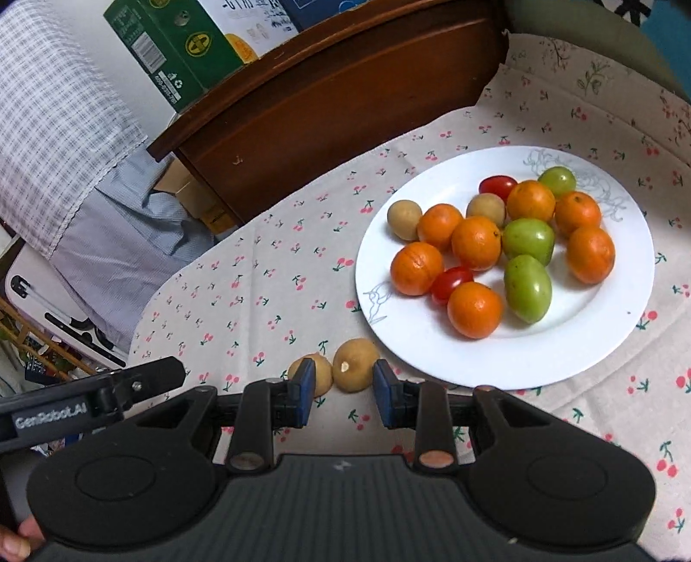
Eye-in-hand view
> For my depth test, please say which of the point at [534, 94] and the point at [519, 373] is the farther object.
The point at [534, 94] is the farther one.
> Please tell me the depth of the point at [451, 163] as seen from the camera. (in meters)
0.252 m from the camera.
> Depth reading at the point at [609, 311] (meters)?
It's roughly 0.123 m from the lens.
